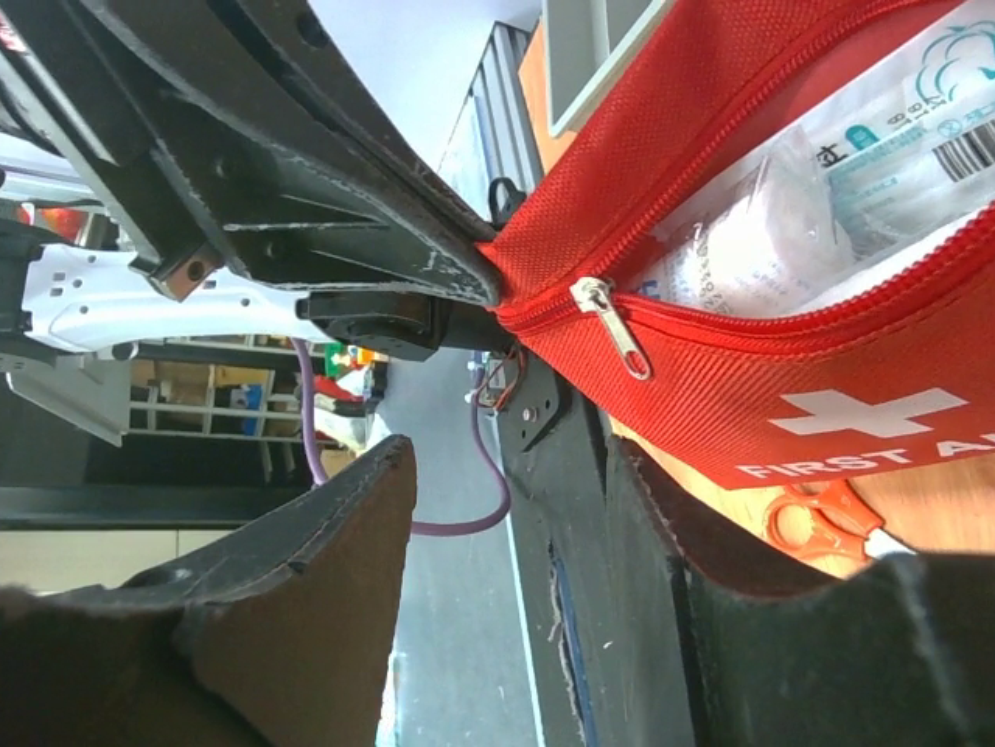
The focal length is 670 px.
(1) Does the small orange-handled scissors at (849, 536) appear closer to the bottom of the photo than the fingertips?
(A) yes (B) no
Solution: (A) yes
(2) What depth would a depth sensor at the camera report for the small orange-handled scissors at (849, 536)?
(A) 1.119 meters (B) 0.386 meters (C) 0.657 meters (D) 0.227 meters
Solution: (D) 0.227 meters
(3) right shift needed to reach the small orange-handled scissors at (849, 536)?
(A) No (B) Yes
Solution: (B) Yes
